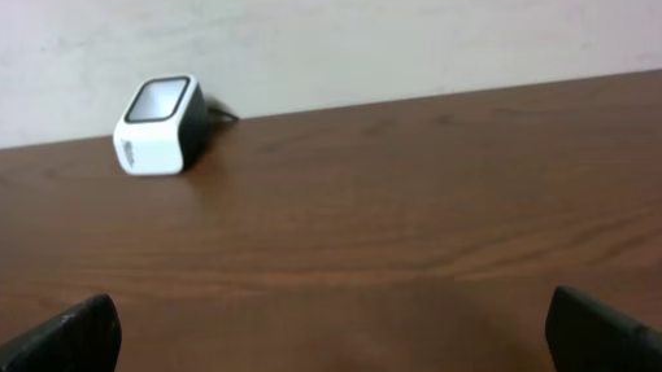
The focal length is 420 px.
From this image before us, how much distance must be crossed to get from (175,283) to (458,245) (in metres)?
0.23

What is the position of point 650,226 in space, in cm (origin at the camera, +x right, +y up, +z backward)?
(24.7, -3.1, -32.6)

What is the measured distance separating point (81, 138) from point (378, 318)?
0.58m

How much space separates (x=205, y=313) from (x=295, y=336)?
0.08 metres

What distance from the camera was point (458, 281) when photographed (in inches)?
12.09

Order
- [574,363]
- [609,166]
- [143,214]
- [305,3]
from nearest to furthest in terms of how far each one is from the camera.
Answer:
[574,363], [609,166], [143,214], [305,3]

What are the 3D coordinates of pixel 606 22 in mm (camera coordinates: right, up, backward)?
(347, 206, -526)

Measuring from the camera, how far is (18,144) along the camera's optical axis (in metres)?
0.66

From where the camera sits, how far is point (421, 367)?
0.841 ft

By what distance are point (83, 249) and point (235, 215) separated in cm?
15.0

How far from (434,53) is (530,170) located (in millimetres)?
223

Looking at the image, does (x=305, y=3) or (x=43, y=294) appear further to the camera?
(x=305, y=3)

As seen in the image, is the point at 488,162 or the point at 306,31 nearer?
the point at 488,162

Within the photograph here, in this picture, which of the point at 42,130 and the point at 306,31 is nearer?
the point at 306,31

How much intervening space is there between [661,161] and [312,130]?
0.37m

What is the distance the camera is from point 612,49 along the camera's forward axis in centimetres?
54.4

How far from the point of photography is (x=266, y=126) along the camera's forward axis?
583 millimetres

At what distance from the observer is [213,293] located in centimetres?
33.3

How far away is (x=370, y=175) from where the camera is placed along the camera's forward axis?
44.2 centimetres

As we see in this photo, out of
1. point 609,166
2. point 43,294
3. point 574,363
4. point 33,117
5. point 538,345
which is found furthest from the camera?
point 33,117

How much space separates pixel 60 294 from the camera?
35.5cm

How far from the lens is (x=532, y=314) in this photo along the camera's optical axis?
27.6 cm

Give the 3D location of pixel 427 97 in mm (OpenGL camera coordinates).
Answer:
(135, 123, -587)
